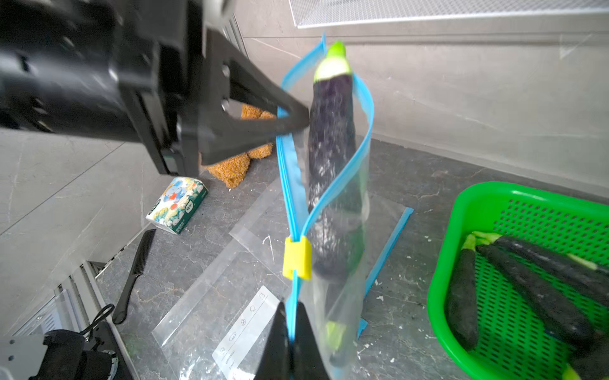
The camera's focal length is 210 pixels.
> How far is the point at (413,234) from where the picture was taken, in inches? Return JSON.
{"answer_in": 16.4}
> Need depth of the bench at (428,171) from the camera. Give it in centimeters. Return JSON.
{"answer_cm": 49.1}
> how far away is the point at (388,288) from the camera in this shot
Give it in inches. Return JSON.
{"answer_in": 14.7}
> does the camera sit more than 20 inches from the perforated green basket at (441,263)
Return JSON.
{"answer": false}
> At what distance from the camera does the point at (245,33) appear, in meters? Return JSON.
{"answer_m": 0.671}
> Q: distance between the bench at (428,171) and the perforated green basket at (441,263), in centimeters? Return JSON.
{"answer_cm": 26.5}
